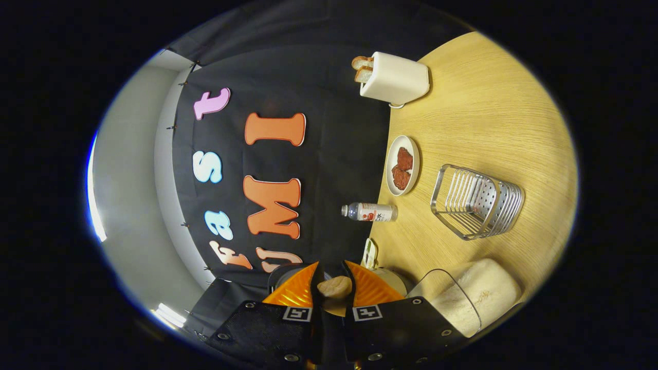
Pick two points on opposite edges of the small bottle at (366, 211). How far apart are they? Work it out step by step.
Real span: about 19.4 cm
Edge pixels: (341, 210), (397, 214)
Span in the image = sqrt((397 - 341)^2 + (214 - 210)^2) = 56 px
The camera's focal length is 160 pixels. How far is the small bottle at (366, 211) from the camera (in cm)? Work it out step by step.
Depth = focal length * real span / span in the image = 160 * 19.4 / 56 = 55.4 cm
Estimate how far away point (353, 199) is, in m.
0.776
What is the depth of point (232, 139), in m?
0.674
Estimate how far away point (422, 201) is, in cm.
41.2
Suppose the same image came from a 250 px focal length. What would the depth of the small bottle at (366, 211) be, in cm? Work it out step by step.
Depth = focal length * real span / span in the image = 250 * 19.4 / 56 = 86.6 cm
